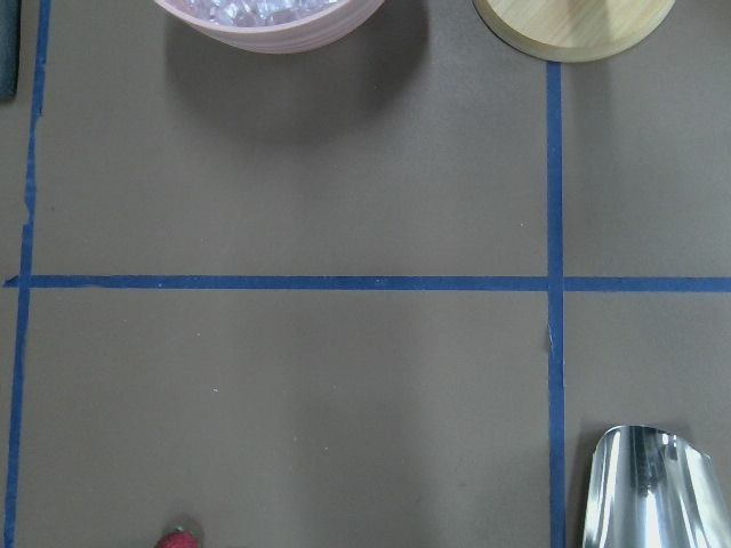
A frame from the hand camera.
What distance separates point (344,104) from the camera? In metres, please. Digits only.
0.394

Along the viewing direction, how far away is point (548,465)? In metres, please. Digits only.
0.358

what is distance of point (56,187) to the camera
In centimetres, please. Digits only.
41.7

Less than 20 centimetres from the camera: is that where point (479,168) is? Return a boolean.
False

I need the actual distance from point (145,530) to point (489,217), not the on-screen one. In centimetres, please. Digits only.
33.9

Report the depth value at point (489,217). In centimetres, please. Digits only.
37.6

